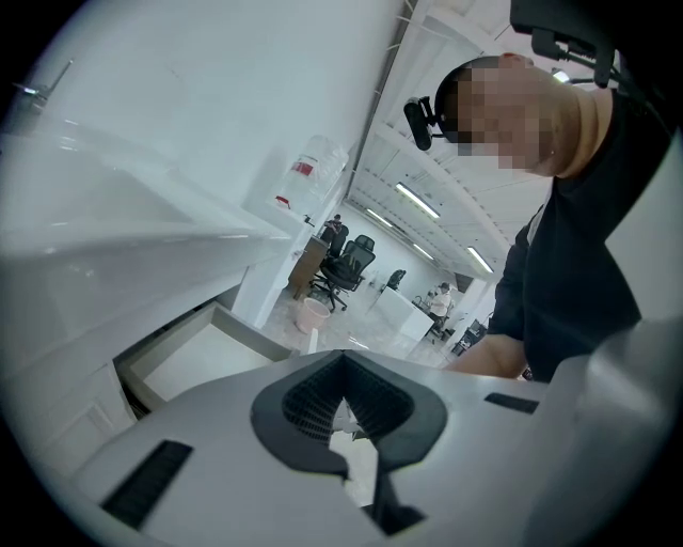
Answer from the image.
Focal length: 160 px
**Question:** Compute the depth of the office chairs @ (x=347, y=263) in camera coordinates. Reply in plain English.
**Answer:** Maybe 8.0 feet.

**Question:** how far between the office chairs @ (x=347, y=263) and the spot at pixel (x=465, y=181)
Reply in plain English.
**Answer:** Somewhere around 8.1 feet.

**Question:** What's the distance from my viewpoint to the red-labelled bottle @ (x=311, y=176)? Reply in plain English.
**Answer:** The depth is 2.5 feet.

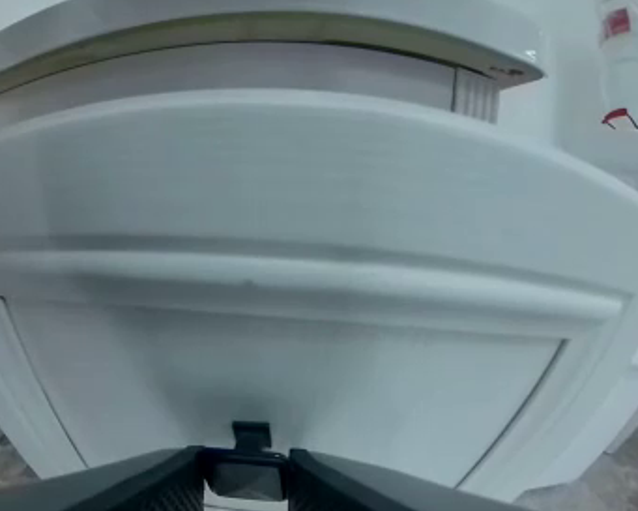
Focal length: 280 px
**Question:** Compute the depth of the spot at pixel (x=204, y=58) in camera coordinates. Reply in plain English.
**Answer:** Maybe 0.7 feet.

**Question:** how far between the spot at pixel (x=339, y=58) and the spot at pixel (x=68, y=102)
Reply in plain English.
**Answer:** Somewhere around 0.8 feet.

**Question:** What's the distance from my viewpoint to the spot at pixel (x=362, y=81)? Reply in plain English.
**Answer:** The depth is 0.8 feet.

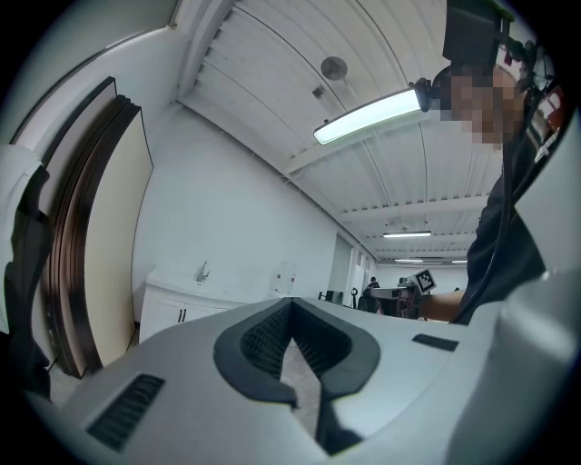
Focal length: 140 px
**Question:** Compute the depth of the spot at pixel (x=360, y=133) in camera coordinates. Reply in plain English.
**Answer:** Maybe 4.1 feet.

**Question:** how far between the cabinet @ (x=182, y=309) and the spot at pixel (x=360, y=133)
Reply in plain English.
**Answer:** Somewhere around 8.2 feet.

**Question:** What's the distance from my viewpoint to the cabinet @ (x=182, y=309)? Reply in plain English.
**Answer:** The depth is 3.0 feet.

